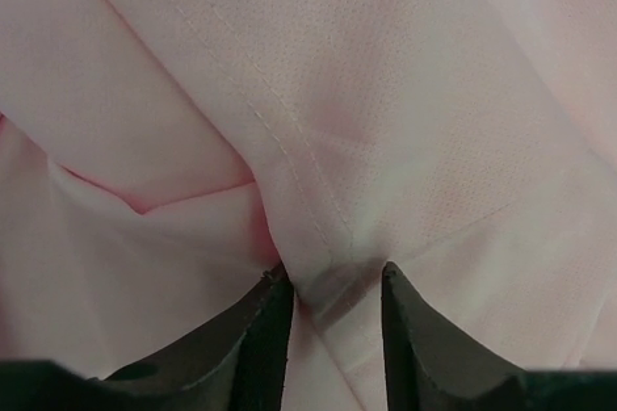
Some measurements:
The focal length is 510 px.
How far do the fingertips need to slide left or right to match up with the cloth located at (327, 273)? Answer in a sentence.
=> Seen from the wrist camera, the cloth located at (327, 273) is offset from the fingertips by 0.001 m to the left.
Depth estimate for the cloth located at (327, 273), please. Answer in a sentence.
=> The z-distance from the camera to the cloth located at (327, 273) is 0.143 m.
